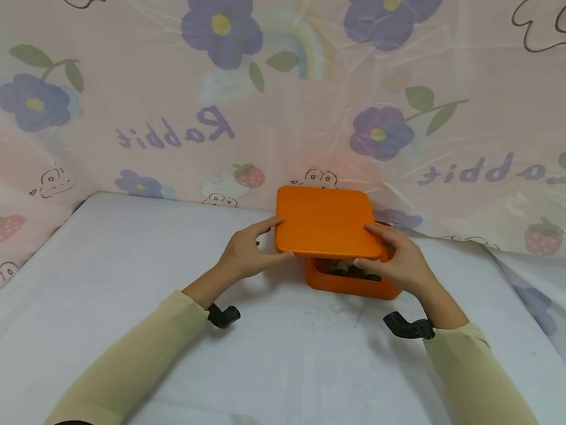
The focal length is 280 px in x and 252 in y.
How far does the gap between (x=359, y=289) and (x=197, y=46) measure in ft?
1.752

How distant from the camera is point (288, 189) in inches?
22.35

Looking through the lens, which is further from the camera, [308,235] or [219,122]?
[308,235]

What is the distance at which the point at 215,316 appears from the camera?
409 mm

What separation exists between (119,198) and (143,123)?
27.3 centimetres

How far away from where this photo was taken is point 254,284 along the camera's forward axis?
0.531m

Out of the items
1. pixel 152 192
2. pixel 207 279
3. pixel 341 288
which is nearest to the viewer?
pixel 207 279

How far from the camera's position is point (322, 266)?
0.555 meters

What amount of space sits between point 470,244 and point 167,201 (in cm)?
74.4

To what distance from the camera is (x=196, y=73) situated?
1.398 feet

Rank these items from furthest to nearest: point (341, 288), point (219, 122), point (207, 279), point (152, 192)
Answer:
point (152, 192) → point (341, 288) → point (219, 122) → point (207, 279)

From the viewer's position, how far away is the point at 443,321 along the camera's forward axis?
381mm

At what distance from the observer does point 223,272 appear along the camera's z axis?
0.405 meters

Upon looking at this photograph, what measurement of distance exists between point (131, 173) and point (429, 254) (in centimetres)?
73.6

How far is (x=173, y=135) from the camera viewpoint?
0.511m

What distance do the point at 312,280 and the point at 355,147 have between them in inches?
11.49

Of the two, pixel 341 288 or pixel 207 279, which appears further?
pixel 341 288

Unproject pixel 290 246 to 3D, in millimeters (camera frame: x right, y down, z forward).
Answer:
(14, 74, 551)

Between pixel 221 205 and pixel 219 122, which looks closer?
pixel 219 122

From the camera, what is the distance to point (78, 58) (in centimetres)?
41.2

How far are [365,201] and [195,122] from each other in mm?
368

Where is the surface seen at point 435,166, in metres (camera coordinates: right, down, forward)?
(0.283, -0.096, 0.537)

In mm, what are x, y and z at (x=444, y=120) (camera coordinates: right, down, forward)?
(257, -164, 462)
